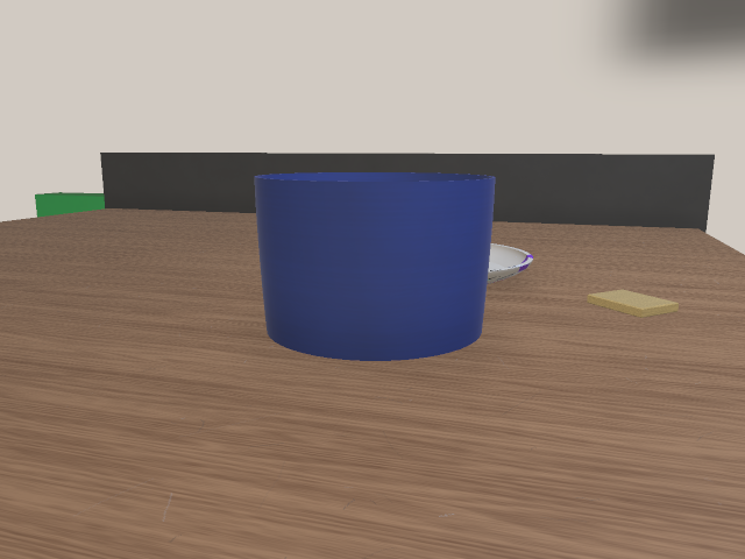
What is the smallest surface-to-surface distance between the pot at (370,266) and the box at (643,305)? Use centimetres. 11 centimetres
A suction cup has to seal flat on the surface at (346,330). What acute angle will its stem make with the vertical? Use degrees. 86 degrees
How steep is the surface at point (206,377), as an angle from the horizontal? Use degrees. 0 degrees
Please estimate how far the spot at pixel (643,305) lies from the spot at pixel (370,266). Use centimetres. 24 centimetres
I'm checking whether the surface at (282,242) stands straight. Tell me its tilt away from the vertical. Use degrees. 2 degrees
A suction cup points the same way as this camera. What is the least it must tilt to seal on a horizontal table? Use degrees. 78 degrees
